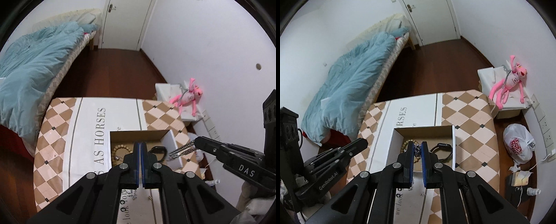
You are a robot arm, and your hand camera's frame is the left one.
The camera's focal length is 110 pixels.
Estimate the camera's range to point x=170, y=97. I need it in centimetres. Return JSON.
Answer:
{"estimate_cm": 94.7}
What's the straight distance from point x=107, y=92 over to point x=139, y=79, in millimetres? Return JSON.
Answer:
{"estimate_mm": 515}
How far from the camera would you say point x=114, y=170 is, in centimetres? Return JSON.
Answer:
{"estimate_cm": 7.1}
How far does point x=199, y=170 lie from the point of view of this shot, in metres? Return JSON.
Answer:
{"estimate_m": 0.311}
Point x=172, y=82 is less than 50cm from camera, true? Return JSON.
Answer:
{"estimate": false}
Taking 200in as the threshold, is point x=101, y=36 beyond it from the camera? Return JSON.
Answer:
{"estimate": false}
